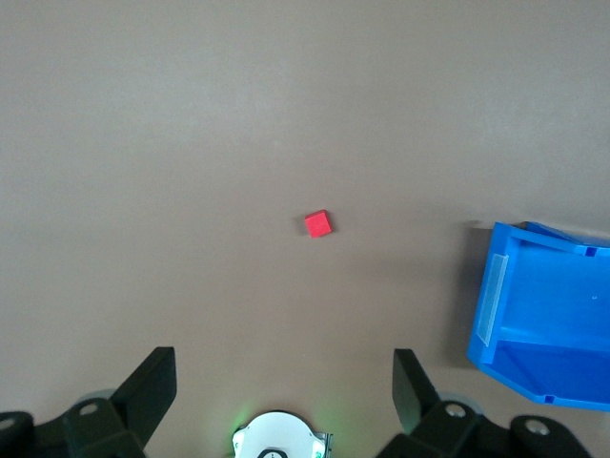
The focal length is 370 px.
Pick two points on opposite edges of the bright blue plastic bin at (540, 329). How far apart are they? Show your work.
True size ~ 25.2 cm
Edges: (536, 400), (556, 230)
Size in the image = sqrt((556 - 536)**2 + (400 - 230)**2) = 171 px
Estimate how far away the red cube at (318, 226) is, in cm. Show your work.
True size ~ 3.9 cm
Edges: (314, 213), (322, 235)
Size in the image = sqrt((322 - 314)**2 + (235 - 213)**2) = 23 px
Distance = focal length * true size / size in the image = 370 * 3.9 / 23 = 62.7 cm
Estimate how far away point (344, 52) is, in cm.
57.9
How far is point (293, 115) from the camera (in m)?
0.61
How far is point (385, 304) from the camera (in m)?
0.67
